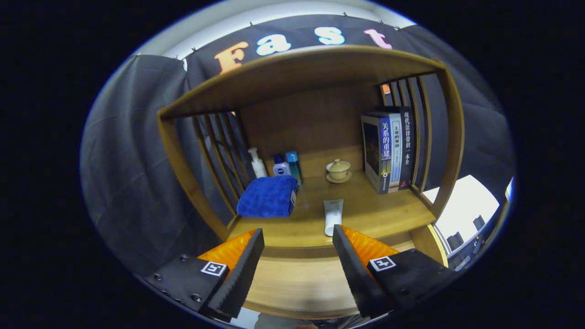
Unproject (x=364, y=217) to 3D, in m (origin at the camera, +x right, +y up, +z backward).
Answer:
(0.196, -0.156, -0.384)

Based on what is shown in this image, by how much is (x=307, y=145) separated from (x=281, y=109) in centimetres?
20.0

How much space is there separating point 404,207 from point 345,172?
26.8cm

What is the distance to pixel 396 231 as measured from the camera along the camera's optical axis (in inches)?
11.59

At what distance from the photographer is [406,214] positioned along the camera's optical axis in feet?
1.10

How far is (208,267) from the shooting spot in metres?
0.06

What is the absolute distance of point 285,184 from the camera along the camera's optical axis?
20.41 inches

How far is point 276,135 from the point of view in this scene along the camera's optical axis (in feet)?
1.99

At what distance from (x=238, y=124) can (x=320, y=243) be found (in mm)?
574

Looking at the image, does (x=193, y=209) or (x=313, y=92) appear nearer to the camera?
(x=313, y=92)

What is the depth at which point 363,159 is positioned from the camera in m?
0.61

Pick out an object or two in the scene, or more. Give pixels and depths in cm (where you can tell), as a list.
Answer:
- white pump bottle [257, 163]: 60.9 cm
- blue cap [279, 158]: 60.7 cm
- pale green-and-white tube [333, 214]
- folded blue towel [268, 196]
- saucer [343, 180]: 56.4 cm

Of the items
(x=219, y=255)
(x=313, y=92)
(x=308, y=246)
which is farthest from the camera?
(x=313, y=92)

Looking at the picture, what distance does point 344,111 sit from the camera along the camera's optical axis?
514 mm

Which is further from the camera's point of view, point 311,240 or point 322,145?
point 322,145

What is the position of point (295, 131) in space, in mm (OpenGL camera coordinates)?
(-6, 181, -586)

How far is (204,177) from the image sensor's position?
0.96 m

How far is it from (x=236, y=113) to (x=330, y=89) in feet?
1.27
